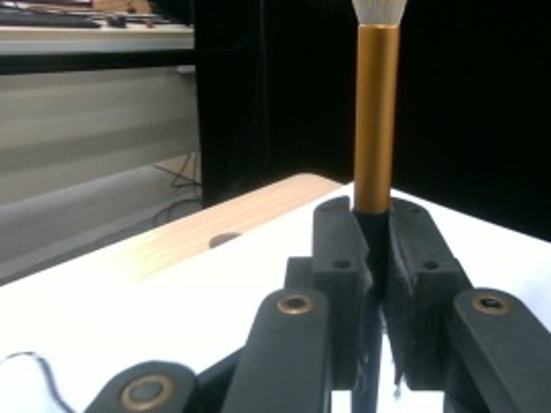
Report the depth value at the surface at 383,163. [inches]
Looks like 3.8 in.
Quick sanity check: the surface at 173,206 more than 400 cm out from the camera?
no
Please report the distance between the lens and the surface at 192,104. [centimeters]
189.8 cm or so.
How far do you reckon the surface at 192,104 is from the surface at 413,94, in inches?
About 38.9 in, straight-line.
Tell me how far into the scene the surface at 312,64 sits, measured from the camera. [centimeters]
Roughly 149.6 cm from the viewpoint.
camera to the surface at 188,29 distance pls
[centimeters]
174.3 cm.
